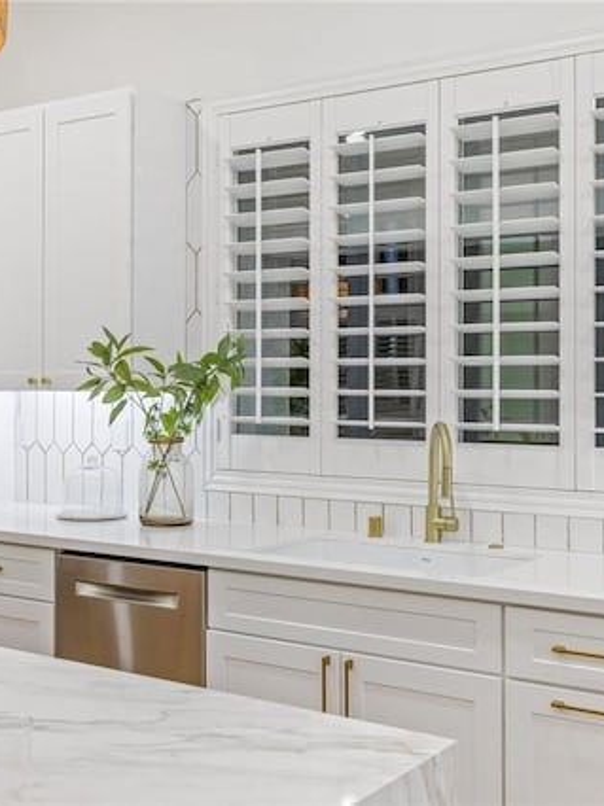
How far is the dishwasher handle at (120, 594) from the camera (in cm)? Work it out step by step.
Edge pixels: (74, 588), (179, 602)
Actual size ~ 30.6 cm
Size in the image = sqrt((179 - 74)**2 + (602 - 588)**2) = 106 px
Focal length ~ 1090 px
Depth = focal length * actual size / size in the image = 1090 * 30.6 / 106 = 314.7 cm
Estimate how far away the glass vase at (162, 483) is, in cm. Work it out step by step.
Edge pixels: (167, 439), (166, 527)
Actual size ~ 28.4 cm
Size in the image = sqrt((167 - 166)**2 + (527 - 439)**2) = 88 px
Depth = focal length * actual size / size in the image = 1090 * 28.4 / 88 = 351.8 cm
